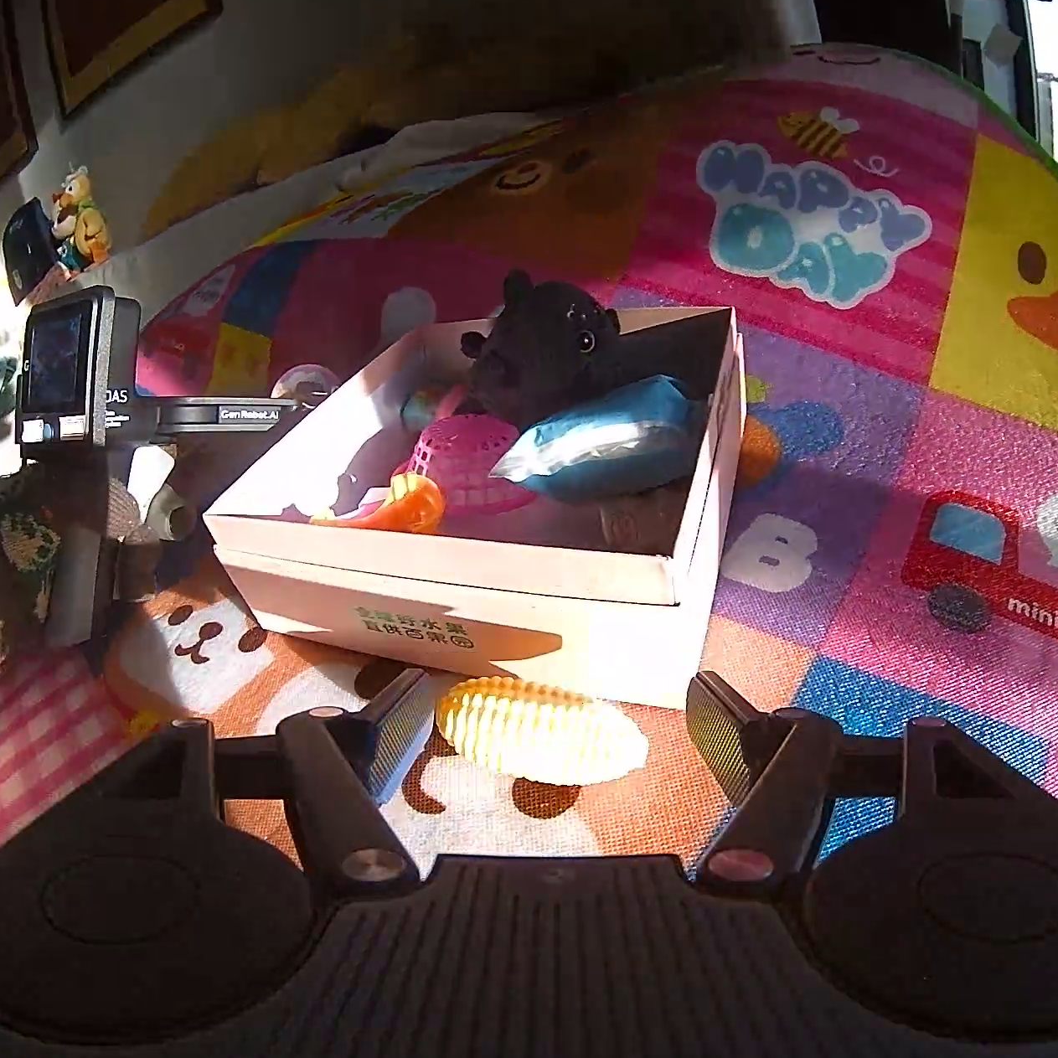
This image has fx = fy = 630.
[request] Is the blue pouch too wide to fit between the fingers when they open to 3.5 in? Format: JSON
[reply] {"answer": false}
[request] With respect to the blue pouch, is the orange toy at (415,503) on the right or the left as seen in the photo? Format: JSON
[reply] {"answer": "left"}
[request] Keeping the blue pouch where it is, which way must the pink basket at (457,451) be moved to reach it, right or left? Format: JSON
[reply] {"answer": "right"}
